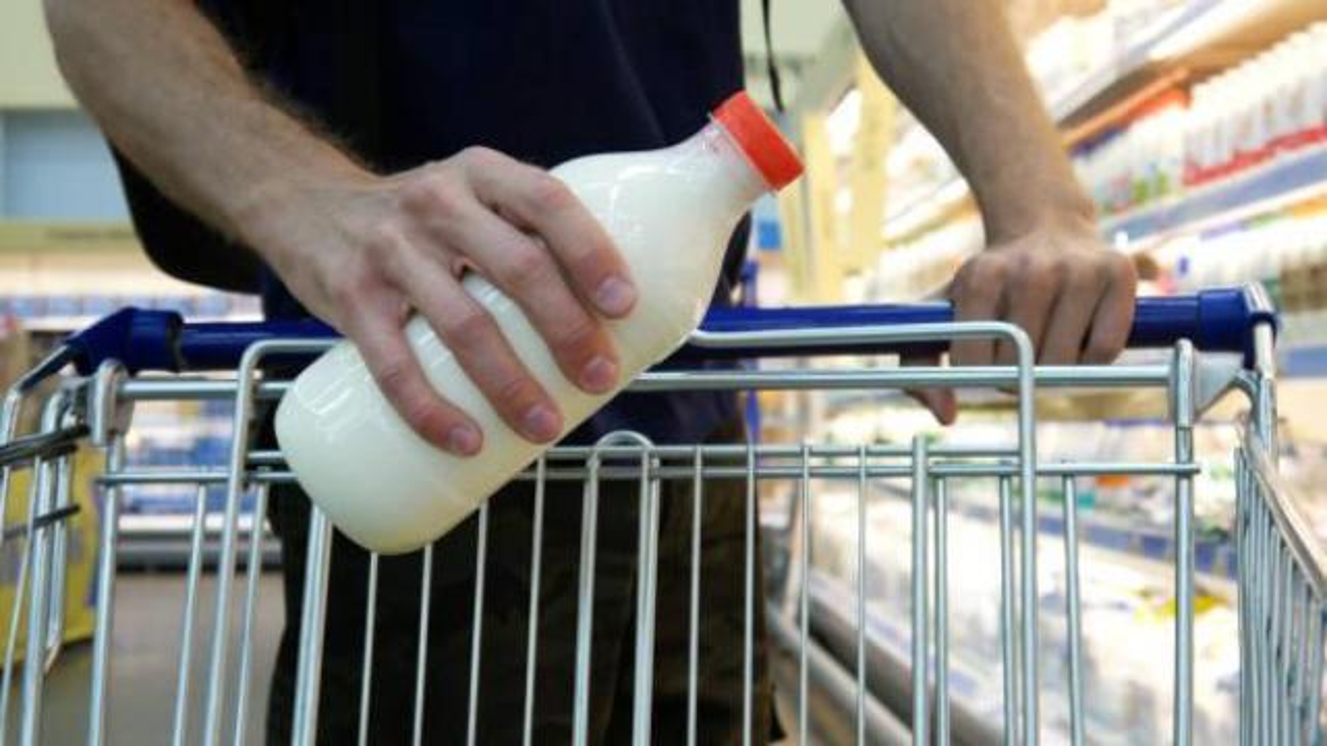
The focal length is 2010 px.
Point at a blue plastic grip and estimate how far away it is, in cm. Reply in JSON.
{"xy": [231, 345], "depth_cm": 94.4}
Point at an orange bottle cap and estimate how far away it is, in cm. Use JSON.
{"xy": [759, 139], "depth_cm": 74.7}
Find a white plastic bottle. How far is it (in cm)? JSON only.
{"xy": [666, 309], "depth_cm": 74.6}
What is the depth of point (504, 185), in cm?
73.0
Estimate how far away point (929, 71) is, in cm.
114.8
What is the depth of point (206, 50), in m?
0.87
